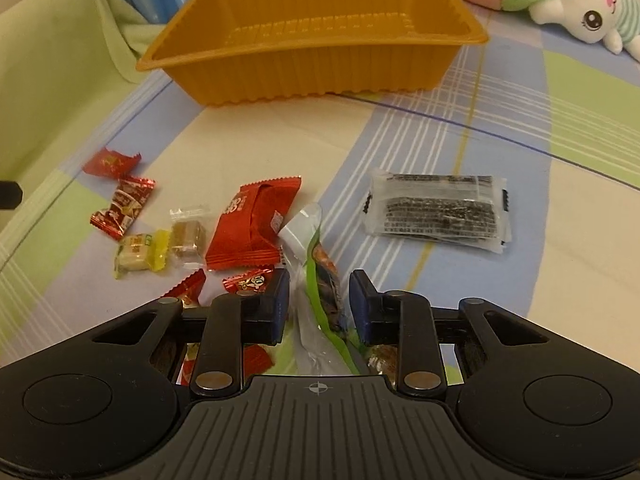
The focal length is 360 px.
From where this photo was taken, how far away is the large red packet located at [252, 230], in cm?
Roughly 19.8 cm from the viewpoint.
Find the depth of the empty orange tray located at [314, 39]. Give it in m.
0.233 m.
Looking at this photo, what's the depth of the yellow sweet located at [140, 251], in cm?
The camera is 21.1 cm from the yellow sweet located at [140, 251].
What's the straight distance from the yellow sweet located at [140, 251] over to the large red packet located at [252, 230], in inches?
They're about 3.2 in apart.
